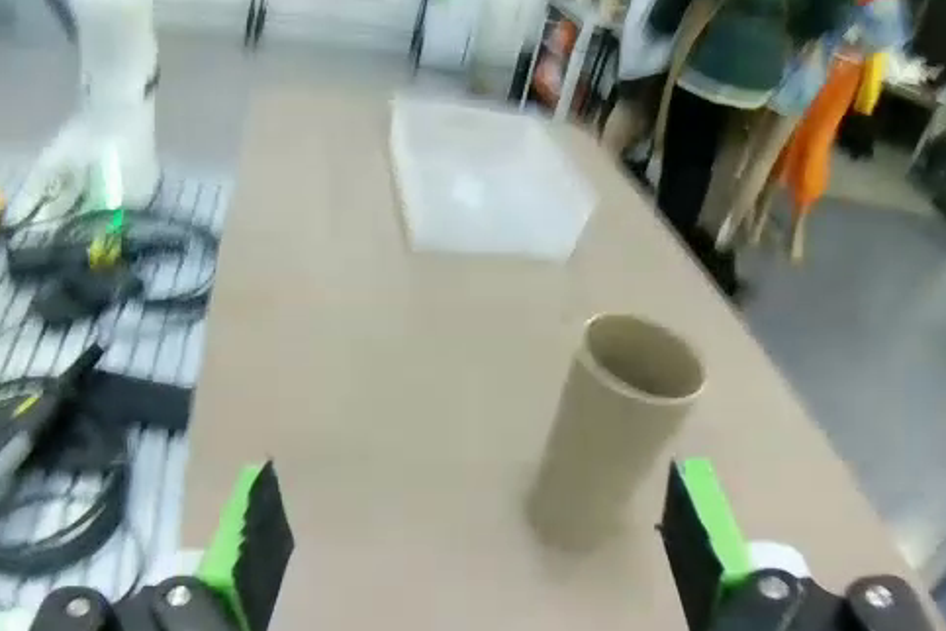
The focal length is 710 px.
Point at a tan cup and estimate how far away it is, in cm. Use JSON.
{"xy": [615, 416], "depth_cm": 40.9}
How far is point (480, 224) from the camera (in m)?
0.863
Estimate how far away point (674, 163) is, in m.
2.284
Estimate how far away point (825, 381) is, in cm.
230.1
